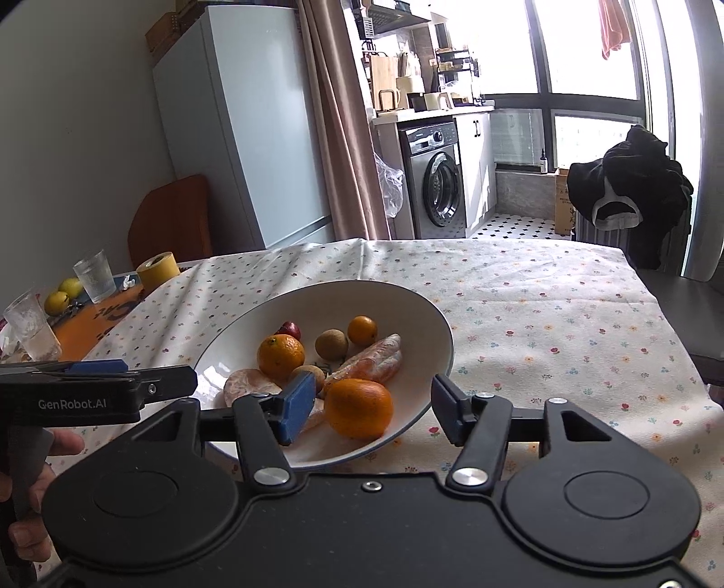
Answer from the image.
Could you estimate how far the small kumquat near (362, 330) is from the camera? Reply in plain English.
The camera is separated from the small kumquat near (362, 330) by 27.9 centimetres.
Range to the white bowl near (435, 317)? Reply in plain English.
Seen from the camera, the white bowl near (435, 317) lies at a depth of 25.8 centimetres.
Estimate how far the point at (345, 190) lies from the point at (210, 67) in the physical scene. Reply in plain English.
As the crow flies, the point at (210, 67) to the point at (345, 190) is 67.7 centimetres.
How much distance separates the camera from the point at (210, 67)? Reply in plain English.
Seen from the camera, the point at (210, 67) lies at a depth of 76.1 centimetres.
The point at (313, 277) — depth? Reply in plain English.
Relative to the camera, the point at (313, 277) sits at a depth of 43.9 centimetres.
